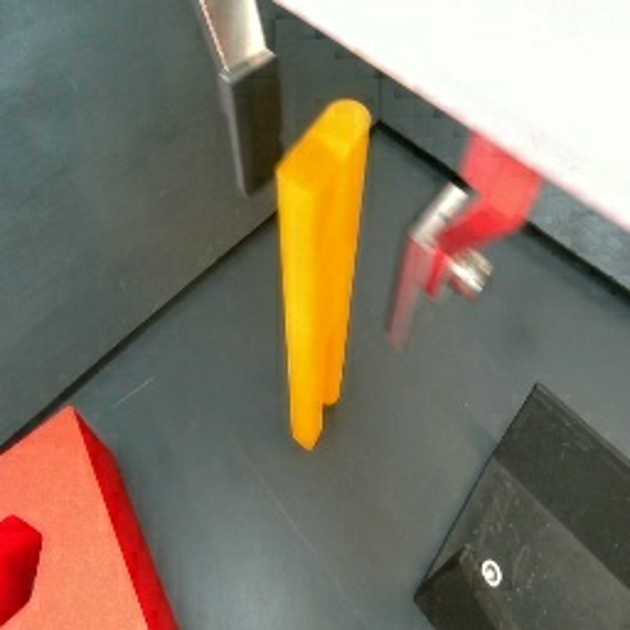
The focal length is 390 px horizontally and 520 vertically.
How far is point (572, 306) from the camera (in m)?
0.277
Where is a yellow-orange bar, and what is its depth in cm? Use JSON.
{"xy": [321, 183], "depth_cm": 11.4}
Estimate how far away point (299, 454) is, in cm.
23.1
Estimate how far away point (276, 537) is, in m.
0.210
